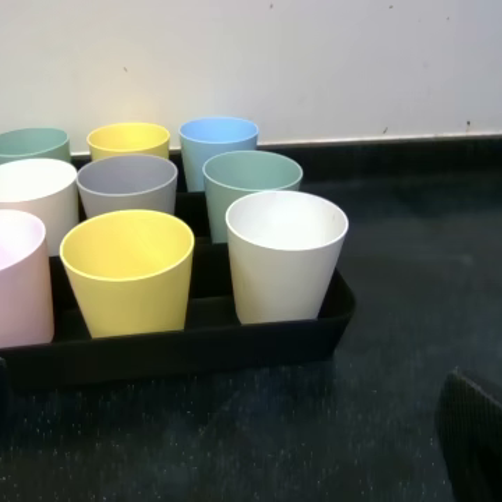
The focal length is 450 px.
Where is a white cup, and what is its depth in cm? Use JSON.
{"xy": [287, 225], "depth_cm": 30.6}
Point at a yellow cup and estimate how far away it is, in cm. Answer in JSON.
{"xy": [127, 250], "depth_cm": 30.1}
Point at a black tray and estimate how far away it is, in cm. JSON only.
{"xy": [216, 343], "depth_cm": 26.9}
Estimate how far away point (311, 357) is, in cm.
28.9
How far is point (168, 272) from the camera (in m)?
0.24
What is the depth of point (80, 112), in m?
0.45
